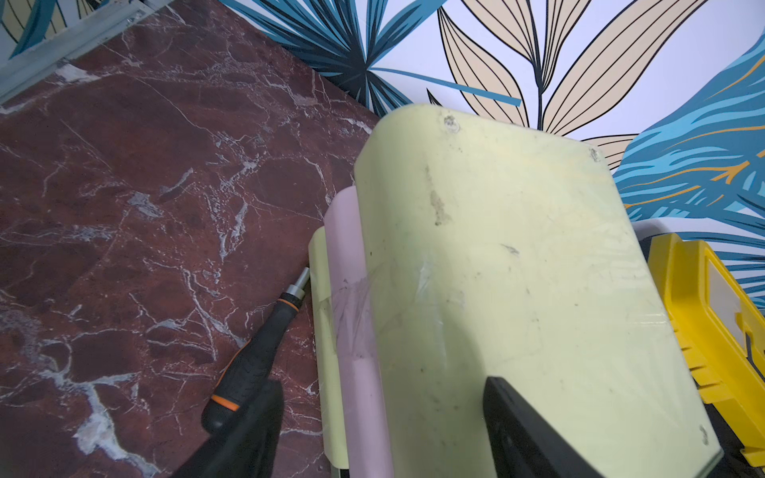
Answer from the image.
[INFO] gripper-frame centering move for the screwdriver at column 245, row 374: 11.8 cm left, 11.6 cm down
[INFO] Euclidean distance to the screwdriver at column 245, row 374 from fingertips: 19.1 cm
